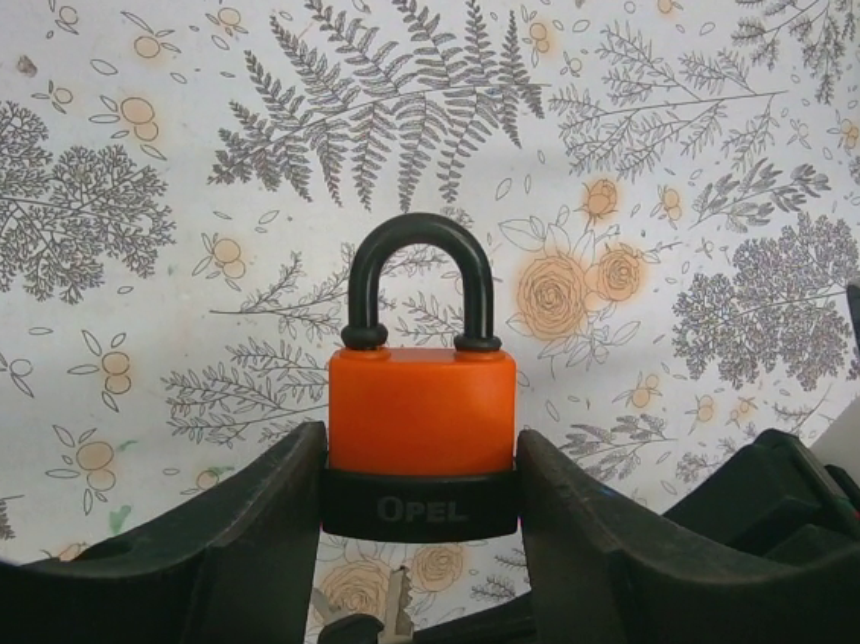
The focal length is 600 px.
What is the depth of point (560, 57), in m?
0.28
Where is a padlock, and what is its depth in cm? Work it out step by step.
Location: (423, 417)
Edge pixels: (420, 213), (420, 542)
Span in pixels = 542 - 213 = 329 px
Actual span ≈ 7.2 cm
Distance = focal length × actual span / span in pixels = 600 × 7.2 / 329 = 13.1 cm
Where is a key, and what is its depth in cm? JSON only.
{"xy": [399, 631], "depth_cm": 16.8}
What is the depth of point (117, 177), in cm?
22.3
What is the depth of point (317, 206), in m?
0.25
